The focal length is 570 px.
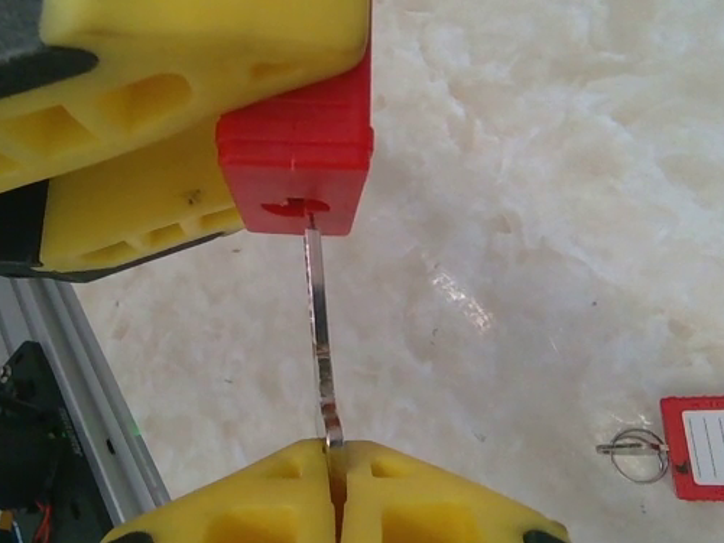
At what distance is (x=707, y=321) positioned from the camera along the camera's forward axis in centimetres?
25.5

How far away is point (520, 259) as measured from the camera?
0.980ft

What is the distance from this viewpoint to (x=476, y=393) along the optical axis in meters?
0.290

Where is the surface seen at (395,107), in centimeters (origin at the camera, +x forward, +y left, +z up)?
(36.2, -2.1, 10.5)

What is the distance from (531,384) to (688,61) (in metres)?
0.180

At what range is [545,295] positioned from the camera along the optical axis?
0.288m

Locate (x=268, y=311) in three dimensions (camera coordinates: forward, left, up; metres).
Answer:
(0.361, 0.060, -0.025)

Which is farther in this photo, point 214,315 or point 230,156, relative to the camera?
point 214,315

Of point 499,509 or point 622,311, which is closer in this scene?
point 499,509

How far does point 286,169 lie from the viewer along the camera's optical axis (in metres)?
0.074

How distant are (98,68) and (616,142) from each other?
0.288 metres

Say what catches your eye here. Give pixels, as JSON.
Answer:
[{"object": "key ring", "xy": [630, 451]}, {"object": "thin silvery key", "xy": [318, 324]}]

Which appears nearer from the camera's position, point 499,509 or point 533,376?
point 499,509

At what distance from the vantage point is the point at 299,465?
8.2 centimetres

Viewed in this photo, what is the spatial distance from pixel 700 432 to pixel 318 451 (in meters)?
0.200

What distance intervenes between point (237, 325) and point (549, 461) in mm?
202

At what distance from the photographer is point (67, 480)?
386 millimetres

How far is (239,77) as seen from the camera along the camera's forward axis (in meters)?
0.066
